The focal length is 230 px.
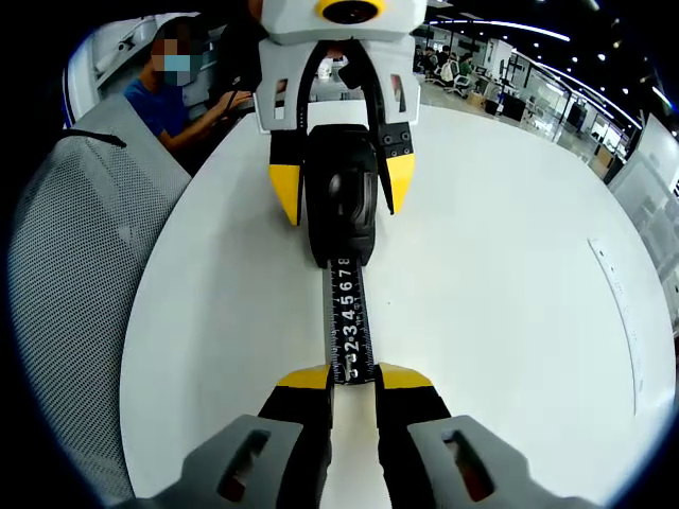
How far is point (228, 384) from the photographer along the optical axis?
0.380ft

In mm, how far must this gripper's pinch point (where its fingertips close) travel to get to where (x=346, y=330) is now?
22

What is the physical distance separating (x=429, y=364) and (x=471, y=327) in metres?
0.043

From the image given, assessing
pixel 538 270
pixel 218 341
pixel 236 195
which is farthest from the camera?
pixel 236 195

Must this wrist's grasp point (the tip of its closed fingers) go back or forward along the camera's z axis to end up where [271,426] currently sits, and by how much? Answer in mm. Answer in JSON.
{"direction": "back", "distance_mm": 73}

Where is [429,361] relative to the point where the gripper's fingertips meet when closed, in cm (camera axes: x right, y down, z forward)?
(4.8, 0.2, 0.2)

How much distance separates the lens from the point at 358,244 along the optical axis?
0.148 m

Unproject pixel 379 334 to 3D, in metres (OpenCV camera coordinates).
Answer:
(0.020, 0.047, 0.138)

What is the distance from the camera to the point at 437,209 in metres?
0.206

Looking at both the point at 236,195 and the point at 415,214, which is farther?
the point at 236,195

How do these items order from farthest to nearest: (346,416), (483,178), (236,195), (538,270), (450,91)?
(450,91)
(483,178)
(236,195)
(538,270)
(346,416)

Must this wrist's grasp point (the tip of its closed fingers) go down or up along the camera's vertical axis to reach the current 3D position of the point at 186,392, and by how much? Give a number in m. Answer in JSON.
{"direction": "down", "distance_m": 0.031}

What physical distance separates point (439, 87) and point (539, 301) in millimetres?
5137

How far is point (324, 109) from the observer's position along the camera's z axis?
1.248 ft

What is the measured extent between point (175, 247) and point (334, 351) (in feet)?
0.625

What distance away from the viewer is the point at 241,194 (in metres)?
0.222

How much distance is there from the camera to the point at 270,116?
11.1cm

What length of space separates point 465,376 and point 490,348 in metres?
0.030

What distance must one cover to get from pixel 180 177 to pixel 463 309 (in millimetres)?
379

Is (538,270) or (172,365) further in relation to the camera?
(538,270)

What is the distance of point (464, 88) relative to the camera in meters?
3.040

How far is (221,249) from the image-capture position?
0.586 feet

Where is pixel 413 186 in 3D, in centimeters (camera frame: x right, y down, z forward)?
(7.0, -8.0, 22.5)

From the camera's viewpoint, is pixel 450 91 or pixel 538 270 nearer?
pixel 538 270

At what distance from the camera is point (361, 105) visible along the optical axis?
1.307ft

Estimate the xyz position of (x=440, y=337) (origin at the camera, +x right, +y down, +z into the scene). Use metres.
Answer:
(0.062, 0.051, 0.136)

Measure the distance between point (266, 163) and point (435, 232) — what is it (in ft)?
0.715
